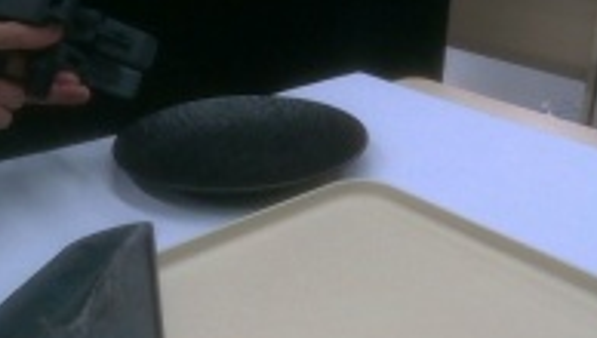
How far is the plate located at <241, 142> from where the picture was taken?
23.4 inches
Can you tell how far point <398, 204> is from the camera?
19.0 inches
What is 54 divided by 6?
9.
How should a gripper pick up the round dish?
Pinch it by the rim.
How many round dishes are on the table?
One.
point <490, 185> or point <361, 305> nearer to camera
Point <361, 305>
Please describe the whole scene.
A dark, shallow round dish sits on a white tabletop, with a beige tray in the foreground. A hand holding a dark device is at the upper left, and a dark gripper finger shows at the lower left. The background is mostly black, with some brown and pale surfaces at the right.
